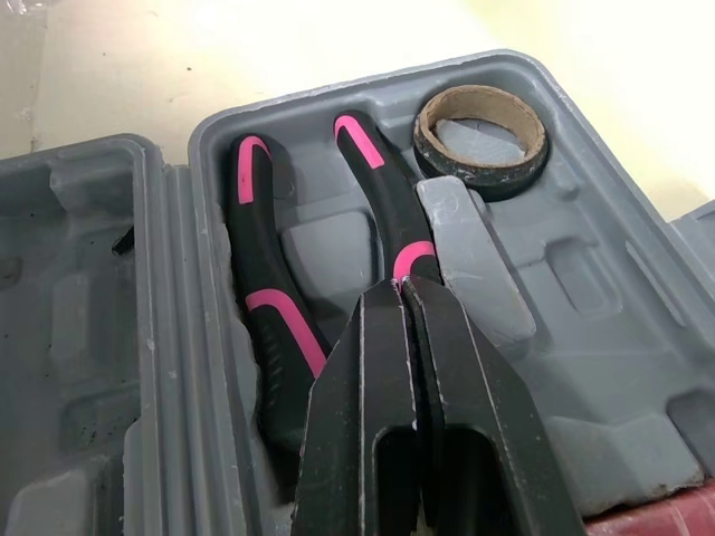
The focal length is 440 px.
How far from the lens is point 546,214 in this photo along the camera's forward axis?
0.13 meters

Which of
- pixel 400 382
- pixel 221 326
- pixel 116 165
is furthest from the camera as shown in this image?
pixel 116 165

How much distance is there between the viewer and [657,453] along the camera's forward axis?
0.09 metres

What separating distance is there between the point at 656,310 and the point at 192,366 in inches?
4.53

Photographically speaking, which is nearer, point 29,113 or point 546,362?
point 546,362

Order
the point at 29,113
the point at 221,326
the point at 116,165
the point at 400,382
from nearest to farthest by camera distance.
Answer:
the point at 400,382 → the point at 221,326 → the point at 116,165 → the point at 29,113

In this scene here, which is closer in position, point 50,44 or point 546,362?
point 546,362

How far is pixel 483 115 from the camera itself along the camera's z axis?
5.75 inches

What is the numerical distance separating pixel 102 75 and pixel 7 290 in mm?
109

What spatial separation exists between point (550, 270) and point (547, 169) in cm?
3.6

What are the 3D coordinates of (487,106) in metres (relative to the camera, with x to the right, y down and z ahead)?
(0.043, -0.054, 0.144)

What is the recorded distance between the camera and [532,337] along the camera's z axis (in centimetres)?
10.4

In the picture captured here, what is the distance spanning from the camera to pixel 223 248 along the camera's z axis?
11.2cm

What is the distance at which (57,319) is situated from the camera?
11.9cm

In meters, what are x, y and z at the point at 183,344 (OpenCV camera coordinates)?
(-0.039, 0.017, 0.097)

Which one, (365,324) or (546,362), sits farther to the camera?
(546,362)

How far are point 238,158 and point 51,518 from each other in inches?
3.83

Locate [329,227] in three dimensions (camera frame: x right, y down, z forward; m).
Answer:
(-0.009, -0.012, 0.129)

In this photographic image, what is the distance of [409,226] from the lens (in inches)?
4.59

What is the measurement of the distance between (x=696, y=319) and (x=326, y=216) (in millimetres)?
100

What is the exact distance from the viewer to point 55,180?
124mm

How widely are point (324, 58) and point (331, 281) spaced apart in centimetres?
11.6

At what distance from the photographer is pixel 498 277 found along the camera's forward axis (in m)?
0.11
